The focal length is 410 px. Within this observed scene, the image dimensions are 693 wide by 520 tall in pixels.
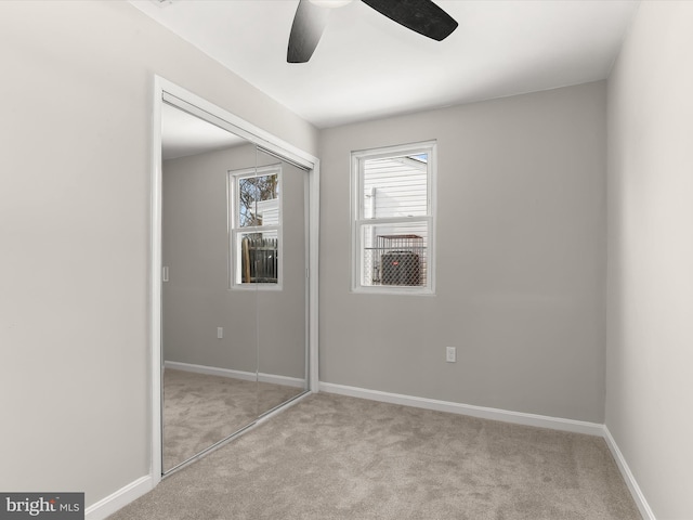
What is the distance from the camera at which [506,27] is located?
88.6 inches

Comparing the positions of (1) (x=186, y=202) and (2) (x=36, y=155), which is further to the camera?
(1) (x=186, y=202)

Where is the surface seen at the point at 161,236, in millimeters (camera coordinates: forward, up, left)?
(2252, 127, 1005)

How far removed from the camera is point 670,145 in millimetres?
1646

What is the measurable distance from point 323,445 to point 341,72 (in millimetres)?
2481

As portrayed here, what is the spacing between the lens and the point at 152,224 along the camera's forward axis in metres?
2.18

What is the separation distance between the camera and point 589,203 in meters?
2.87

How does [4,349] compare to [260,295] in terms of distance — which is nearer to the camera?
[4,349]

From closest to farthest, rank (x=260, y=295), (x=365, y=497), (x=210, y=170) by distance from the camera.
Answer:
(x=365, y=497), (x=210, y=170), (x=260, y=295)

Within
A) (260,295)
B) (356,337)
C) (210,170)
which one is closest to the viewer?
(210,170)

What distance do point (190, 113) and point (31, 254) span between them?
1208mm

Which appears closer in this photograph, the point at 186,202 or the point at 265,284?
the point at 186,202

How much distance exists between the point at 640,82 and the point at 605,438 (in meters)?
2.22

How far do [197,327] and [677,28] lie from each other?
2.72m

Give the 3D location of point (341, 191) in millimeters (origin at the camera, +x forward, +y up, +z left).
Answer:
(3766, 626, 44)

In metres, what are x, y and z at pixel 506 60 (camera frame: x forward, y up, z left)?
(2.60, 1.26, -1.00)

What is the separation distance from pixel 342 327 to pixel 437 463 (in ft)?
5.07

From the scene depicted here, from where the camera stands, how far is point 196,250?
253 cm

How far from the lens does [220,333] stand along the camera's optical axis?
2734 millimetres

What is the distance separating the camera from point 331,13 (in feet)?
7.08

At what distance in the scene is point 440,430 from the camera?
296cm

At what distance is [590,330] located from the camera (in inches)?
113

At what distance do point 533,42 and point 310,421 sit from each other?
2915mm
